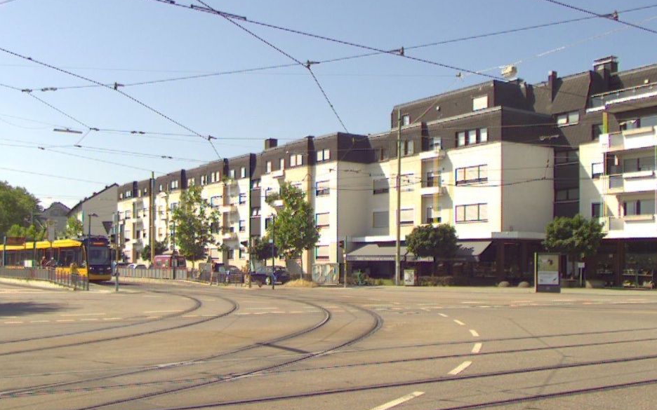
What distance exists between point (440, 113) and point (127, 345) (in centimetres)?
4781

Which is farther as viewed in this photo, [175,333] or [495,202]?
[495,202]

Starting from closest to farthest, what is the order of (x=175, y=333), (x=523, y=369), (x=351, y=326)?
(x=523, y=369) → (x=175, y=333) → (x=351, y=326)

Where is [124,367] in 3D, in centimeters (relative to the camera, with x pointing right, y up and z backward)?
(-288, -221, -937)

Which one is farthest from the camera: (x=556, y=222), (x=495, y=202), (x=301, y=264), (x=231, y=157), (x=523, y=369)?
(x=231, y=157)

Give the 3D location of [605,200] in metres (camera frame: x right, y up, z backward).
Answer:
(19.20, 0.14, -52.88)

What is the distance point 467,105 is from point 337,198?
12781 mm

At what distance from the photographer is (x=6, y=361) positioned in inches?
380

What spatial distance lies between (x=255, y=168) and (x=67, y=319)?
5472 centimetres

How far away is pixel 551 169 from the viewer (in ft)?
185

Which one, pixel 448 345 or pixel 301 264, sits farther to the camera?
pixel 301 264

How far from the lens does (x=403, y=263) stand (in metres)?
49.8

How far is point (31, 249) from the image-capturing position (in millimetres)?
57231

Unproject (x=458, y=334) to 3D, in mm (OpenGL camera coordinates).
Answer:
(2666, -2630, -14967)

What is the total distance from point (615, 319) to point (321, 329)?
8582 millimetres

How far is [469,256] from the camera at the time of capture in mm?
54251

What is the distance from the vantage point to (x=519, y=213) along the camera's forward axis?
54.1m

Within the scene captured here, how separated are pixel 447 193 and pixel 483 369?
152 feet

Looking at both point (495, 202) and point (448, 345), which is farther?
point (495, 202)

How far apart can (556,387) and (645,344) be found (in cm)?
588

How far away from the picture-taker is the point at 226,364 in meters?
10.0

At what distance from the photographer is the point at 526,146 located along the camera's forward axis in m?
55.0

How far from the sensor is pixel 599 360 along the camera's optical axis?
11666 mm
